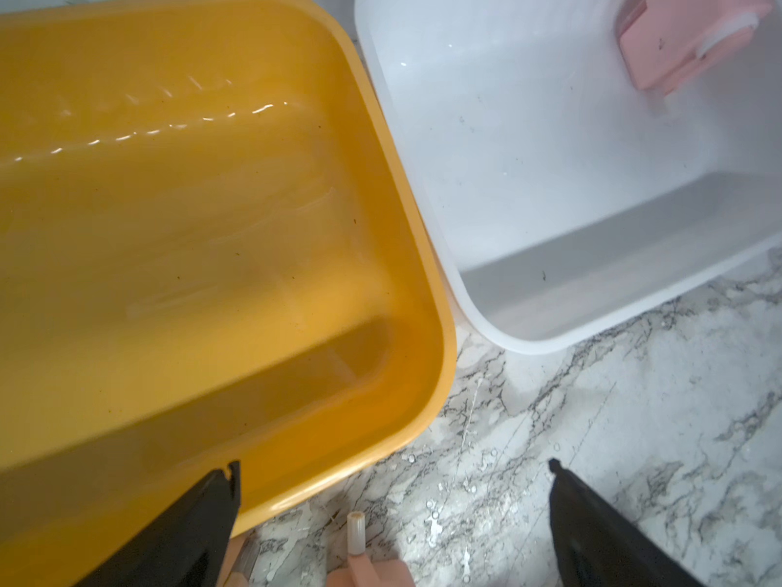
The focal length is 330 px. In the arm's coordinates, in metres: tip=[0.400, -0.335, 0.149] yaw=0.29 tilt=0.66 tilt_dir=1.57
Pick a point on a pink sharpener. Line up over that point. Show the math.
Pink sharpener: pixel (678, 37)
Where the gripper would land: (345, 413)
Error right in the image ≈ 0.253 m
Error up in the image ≈ 0.263 m
Image right, in the arm's axes = (cos(yaw), sin(yaw)) = (cos(0.29), sin(0.29)) = (0.958, 0.286)
Image up, in the arm's axes = (-sin(yaw), cos(yaw)) = (-0.286, 0.958)
Move = error right × image right + error up × image up = 0.253 × (0.958, 0.286) + 0.263 × (-0.286, 0.958) = (0.167, 0.324) m
Target = tip + move = (0.400, -0.335) + (0.167, 0.324) = (0.567, -0.011) m
Length of the move = √(0.167² + 0.324²) = 0.365 m
Lined up to begin with (within 0.02 m)? 0.365 ≥ 0.02, so no
